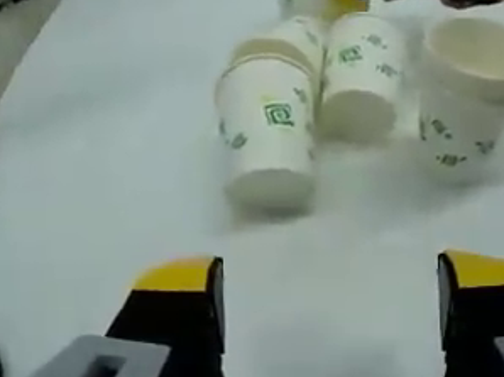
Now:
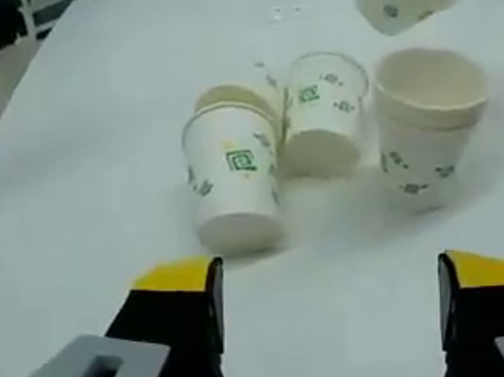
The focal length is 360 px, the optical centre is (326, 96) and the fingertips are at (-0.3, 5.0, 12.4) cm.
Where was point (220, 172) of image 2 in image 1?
[257, 125]
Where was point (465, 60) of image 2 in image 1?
out of view
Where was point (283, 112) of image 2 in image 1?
[321, 70]
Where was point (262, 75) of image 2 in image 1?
[303, 30]
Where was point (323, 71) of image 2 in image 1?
[366, 32]
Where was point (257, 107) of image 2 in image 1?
[298, 62]
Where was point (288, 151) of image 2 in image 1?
[325, 110]
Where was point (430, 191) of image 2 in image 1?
[467, 165]
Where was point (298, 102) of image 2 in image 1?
[338, 61]
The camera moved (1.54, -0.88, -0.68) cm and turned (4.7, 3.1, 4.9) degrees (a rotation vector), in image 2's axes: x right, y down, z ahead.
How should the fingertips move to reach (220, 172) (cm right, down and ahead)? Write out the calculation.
Same point in image 1: (257, 125)
Lens distortion: too large to triangulate
Depth ~ 20.9 cm
Right of the camera ~ -6.4 cm
Down from the camera ~ 4.7 cm
From the fingertips = (right, down, depth) - fingertips = (-6.4, 4.7, 20.9) - (-0.3, 5.0, 12.4) = (-6.1, -0.3, 8.5) cm
Is that point where the fingertips would close? no
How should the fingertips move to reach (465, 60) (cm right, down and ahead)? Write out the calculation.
Same point in image 1: out of view, so can't triangulate
Depth ~ 22.0 cm
Right of the camera ~ 9.0 cm
Down from the camera ~ -2.3 cm
From the fingertips = (right, down, depth) - fingertips = (9.0, -2.3, 22.0) - (-0.3, 5.0, 12.4) = (9.3, -7.3, 9.6) cm
Is that point where the fingertips would close? no
